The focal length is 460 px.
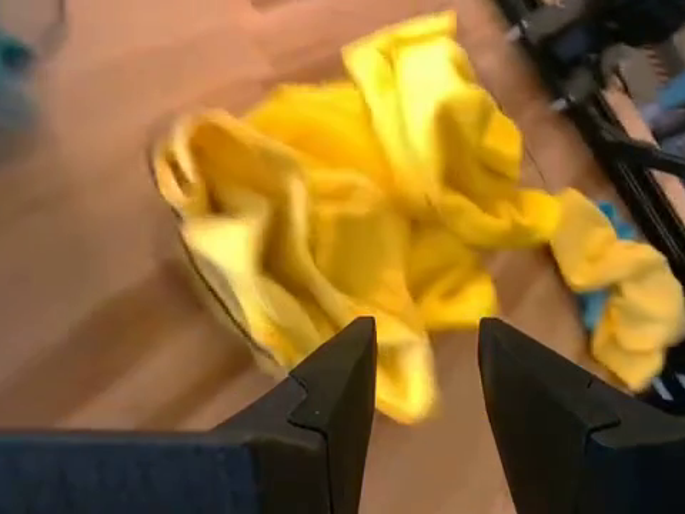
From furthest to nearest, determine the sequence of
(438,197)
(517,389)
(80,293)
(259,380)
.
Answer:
(259,380), (80,293), (438,197), (517,389)

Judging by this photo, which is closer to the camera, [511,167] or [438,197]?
[438,197]

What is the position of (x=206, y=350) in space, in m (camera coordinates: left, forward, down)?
(0.086, 0.304, 0.060)

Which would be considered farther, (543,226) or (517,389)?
(543,226)

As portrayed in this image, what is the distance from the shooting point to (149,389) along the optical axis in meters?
0.28

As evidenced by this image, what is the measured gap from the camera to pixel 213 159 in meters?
0.20

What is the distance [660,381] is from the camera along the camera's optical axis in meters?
0.69

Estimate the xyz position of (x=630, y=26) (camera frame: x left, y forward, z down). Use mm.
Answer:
(-330, 496, -265)

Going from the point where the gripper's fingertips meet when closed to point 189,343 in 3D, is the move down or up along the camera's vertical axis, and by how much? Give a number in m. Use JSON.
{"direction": "down", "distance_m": 0.034}

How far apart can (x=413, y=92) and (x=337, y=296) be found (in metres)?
0.13

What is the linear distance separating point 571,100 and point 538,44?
0.08m

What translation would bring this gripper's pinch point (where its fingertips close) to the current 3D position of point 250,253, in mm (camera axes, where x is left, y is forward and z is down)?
(58, 84, -22)

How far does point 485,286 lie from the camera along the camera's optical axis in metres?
0.28

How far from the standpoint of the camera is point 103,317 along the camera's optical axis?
0.932 ft

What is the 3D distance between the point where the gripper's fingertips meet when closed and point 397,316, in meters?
0.14

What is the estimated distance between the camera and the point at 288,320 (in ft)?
0.66

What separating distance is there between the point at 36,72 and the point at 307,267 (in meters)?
0.23

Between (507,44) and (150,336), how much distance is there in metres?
0.51

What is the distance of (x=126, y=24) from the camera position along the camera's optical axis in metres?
0.34

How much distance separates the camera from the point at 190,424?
0.29m

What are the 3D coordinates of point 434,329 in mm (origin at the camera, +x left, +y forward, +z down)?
(-55, 268, 42)

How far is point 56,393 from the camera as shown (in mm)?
264

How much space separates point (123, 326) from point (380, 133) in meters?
0.19

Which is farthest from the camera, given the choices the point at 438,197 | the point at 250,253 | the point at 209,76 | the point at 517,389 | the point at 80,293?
the point at 209,76

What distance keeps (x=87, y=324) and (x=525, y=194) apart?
0.30 m

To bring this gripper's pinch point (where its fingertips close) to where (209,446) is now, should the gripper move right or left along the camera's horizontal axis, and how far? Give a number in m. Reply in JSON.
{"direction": "left", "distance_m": 0.032}

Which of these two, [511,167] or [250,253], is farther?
[511,167]
